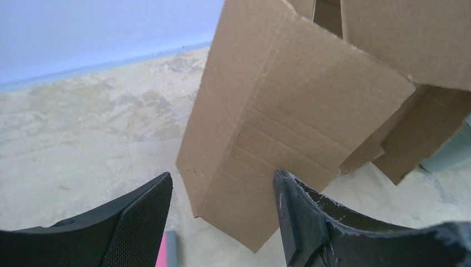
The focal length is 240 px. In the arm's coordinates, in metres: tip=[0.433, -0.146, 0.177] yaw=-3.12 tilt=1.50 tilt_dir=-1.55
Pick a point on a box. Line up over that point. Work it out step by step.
Box: at (301, 105)
Going straight down, the gripper lands at: (223, 186)
Gap right in the image ≈ 0.036 m
Gap up in the image ≈ 0.020 m
Image right, in the arm's axes = (cos(yaw), sin(yaw)) = (cos(-3.12), sin(-3.12)) = (-1.000, -0.022)
Image up, in the arm's axes = (-sin(yaw), cos(yaw)) = (0.022, -1.000)
Move = gap right × image right + gap up × image up = 0.036 × (-1.000, -0.022) + 0.020 × (0.022, -1.000) = (-0.036, -0.021) m
Goal = tip + move = (0.433, -0.146) + (-0.036, -0.021) = (0.397, -0.167) m
Length of the move = √((-0.036)² + (-0.021)²) = 0.042 m
Lined up already (within 0.02 m)? 0.042 ≥ 0.02, so no
